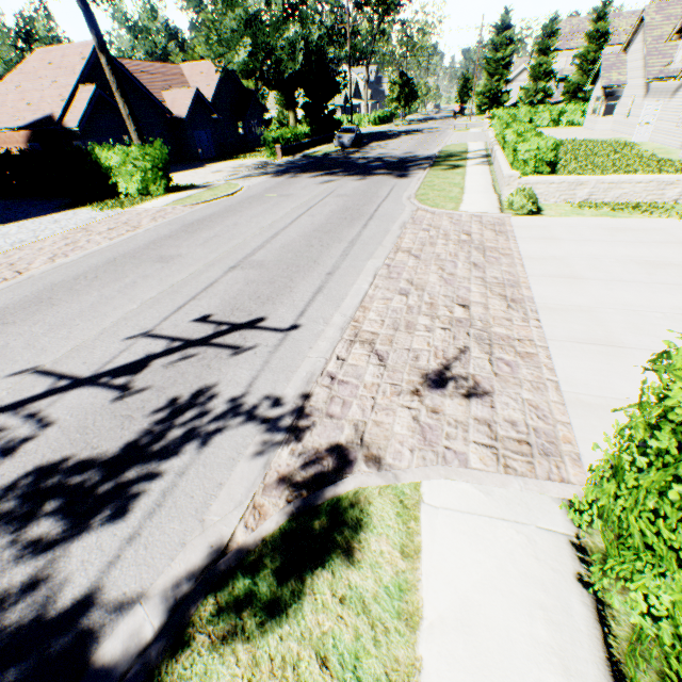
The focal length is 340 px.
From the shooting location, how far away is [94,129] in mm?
22141

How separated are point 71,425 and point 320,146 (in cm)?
3555

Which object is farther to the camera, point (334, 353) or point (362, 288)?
point (362, 288)

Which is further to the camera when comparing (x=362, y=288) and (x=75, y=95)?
(x=75, y=95)

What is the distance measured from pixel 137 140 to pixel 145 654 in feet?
69.3

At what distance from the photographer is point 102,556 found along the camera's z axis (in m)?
3.17

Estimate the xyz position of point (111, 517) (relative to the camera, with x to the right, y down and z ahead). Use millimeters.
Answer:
(-2345, 1801, 3482)

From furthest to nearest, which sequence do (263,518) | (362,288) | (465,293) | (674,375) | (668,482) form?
(362,288), (465,293), (263,518), (668,482), (674,375)

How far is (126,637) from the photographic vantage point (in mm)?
2660

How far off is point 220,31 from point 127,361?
3679 centimetres

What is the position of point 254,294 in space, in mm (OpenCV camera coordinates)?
(-1914, -1022, 7516)

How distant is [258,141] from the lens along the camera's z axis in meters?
39.7

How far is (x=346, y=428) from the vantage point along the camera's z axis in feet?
13.8

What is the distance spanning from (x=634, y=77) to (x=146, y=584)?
40147 millimetres

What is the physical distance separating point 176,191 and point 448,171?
14553 mm

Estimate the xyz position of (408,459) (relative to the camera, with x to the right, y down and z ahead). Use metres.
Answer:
(0.75, 1.31, 3.77)

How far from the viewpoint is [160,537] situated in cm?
328

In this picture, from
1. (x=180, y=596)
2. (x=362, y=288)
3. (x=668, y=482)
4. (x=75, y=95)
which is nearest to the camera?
(x=668, y=482)

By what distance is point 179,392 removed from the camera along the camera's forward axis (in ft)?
16.4

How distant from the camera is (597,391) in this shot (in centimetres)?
449

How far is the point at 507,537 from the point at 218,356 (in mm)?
4643

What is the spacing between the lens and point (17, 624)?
9.12ft

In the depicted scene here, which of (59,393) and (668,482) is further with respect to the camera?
(59,393)
